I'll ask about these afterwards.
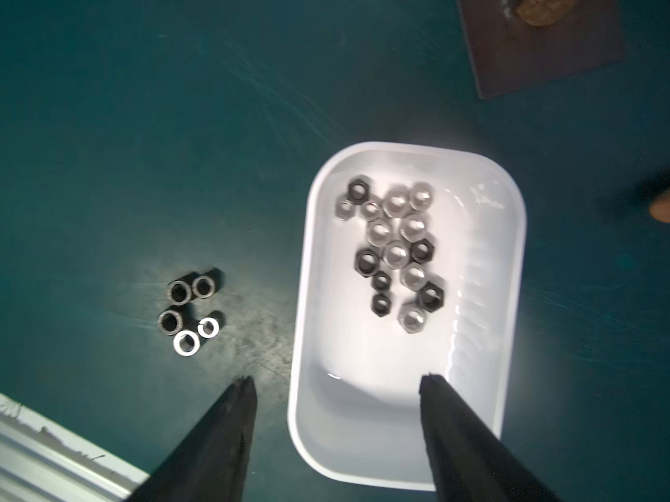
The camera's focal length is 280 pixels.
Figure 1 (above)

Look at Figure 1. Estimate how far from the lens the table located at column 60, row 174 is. 0.265 m
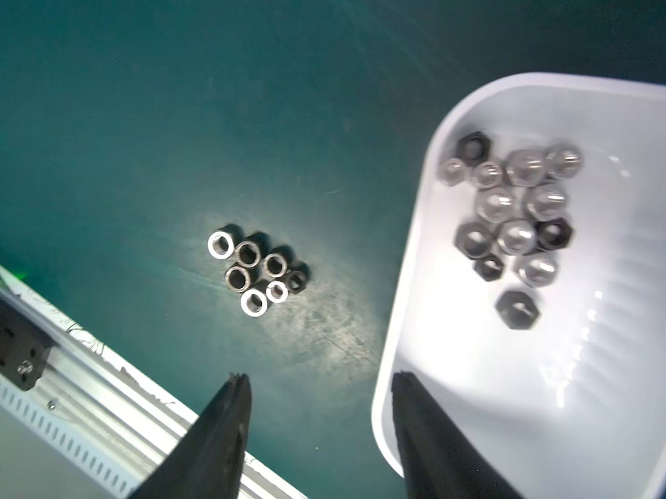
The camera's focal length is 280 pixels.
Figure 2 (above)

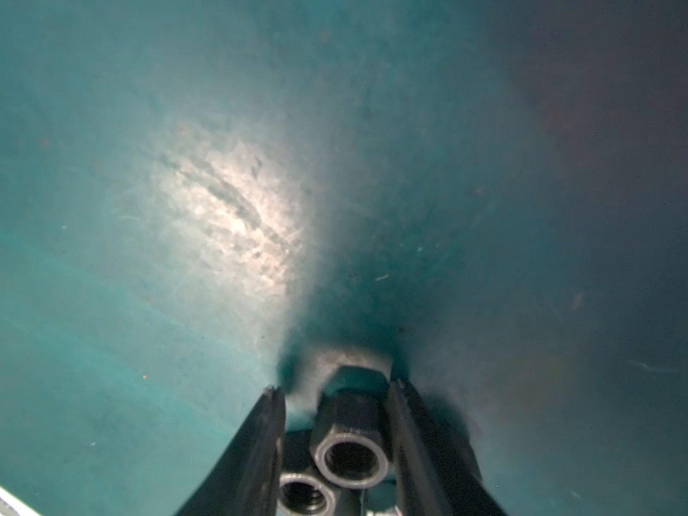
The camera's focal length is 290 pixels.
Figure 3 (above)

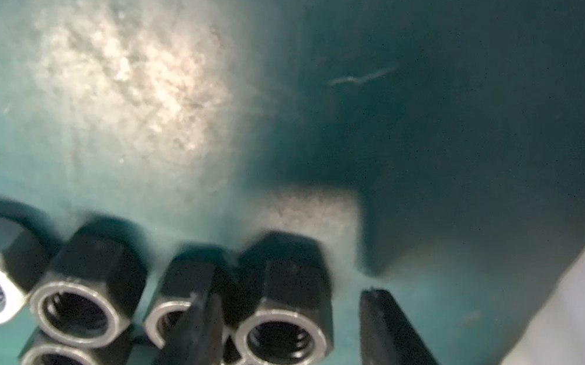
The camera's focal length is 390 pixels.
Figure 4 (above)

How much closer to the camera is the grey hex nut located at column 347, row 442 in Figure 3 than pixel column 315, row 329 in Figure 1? 0.185 m
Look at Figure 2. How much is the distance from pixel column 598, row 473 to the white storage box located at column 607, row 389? 0.051 m
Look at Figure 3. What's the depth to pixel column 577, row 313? 0.080 m
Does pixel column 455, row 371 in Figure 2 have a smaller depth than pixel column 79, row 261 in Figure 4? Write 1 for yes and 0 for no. 0
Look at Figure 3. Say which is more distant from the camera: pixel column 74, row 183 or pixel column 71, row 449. pixel column 71, row 449
